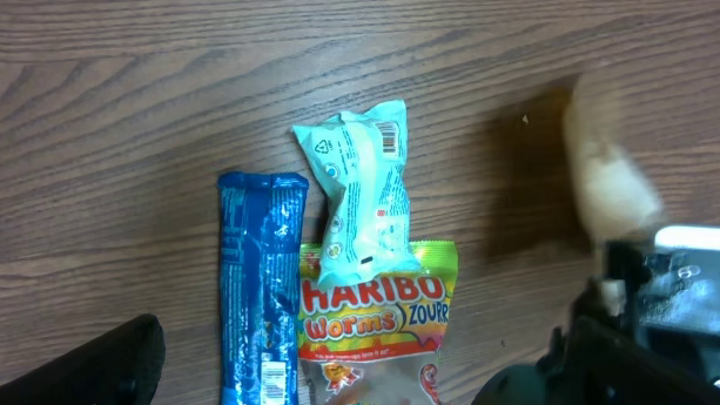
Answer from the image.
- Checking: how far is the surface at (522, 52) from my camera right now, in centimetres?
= 31.4
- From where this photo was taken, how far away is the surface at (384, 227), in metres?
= 0.276
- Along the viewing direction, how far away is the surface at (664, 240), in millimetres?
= 177
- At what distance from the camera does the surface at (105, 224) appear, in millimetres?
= 259
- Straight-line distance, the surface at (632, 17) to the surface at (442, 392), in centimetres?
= 37.2
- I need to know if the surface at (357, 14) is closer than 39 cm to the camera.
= Yes
